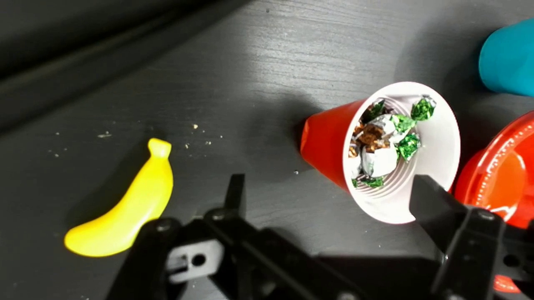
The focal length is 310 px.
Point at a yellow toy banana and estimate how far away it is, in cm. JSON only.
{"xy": [102, 236], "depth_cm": 21.3}
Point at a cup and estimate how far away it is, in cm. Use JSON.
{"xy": [507, 52], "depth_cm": 26.8}
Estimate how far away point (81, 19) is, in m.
0.202
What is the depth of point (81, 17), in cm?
20.1
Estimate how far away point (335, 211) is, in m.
0.285
